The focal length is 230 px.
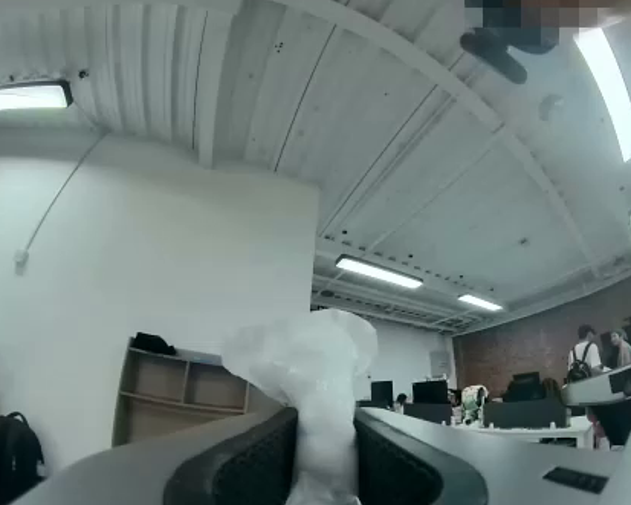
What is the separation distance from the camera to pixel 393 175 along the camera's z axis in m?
1.931

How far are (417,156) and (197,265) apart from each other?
5.953 ft

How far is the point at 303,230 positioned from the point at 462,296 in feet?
9.036

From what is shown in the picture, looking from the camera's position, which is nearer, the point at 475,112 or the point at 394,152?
the point at 475,112

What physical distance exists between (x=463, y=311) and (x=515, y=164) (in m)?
3.486

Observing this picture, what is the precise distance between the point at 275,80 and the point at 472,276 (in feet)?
11.835

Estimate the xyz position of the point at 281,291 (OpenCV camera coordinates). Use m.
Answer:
(-0.219, 0.249, 1.453)

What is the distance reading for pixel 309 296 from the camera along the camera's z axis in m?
1.519

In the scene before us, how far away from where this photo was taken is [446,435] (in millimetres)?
59

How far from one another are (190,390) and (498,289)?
471.7 centimetres

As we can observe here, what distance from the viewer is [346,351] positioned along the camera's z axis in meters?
0.102

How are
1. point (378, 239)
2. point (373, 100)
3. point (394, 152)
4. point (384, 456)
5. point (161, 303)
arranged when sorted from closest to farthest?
point (384, 456), point (161, 303), point (373, 100), point (394, 152), point (378, 239)

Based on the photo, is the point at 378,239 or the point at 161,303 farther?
the point at 378,239

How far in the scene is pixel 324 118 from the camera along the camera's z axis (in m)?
1.586

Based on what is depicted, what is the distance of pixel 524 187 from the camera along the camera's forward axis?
5.673ft

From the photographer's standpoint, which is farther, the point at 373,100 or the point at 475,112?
the point at 373,100

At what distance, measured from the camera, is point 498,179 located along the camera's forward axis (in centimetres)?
174.2

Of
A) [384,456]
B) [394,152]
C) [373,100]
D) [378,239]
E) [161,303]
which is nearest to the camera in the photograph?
[384,456]

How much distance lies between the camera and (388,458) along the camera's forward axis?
0.199 feet

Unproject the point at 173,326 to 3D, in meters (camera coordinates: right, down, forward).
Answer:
(-0.783, 0.382, 1.093)

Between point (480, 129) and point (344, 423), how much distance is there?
2080 millimetres

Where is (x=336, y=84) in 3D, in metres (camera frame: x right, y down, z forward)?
(0.132, -1.105, 1.373)

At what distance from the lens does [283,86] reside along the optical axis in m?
1.401
